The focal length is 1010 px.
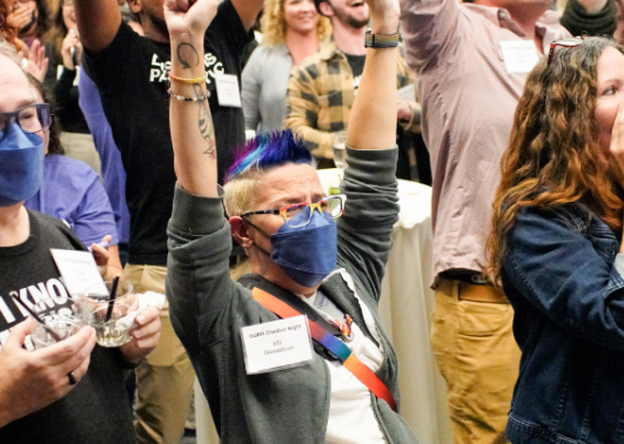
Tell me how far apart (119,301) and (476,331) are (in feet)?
3.83

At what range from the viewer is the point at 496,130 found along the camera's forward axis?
2.48 meters

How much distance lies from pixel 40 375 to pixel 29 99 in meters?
0.46

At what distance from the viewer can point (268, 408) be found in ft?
5.59

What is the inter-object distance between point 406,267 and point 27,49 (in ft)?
5.06

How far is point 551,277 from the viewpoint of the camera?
5.90ft

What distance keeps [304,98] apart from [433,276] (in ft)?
6.29

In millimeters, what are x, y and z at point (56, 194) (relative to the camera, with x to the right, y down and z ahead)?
(-643, -69, 2519)

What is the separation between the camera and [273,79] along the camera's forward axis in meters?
4.67

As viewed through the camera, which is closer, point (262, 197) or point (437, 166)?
point (262, 197)

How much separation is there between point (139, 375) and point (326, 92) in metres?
1.81

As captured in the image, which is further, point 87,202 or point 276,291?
point 87,202

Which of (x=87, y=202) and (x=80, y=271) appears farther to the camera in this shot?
(x=87, y=202)

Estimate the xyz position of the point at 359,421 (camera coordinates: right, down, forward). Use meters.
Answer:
(0.08, 0.34, 1.78)

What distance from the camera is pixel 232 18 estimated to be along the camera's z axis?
2985mm

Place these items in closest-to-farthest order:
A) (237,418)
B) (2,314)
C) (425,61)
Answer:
(2,314), (237,418), (425,61)

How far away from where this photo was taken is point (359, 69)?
14.8 feet

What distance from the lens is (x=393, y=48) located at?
2.00m

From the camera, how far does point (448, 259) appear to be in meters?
2.51

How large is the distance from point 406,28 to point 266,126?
2.28m

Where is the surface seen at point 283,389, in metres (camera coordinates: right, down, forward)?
(-0.05, 0.28, 1.71)

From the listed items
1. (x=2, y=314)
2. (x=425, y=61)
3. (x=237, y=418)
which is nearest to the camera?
(x=2, y=314)

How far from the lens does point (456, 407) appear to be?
8.63 ft
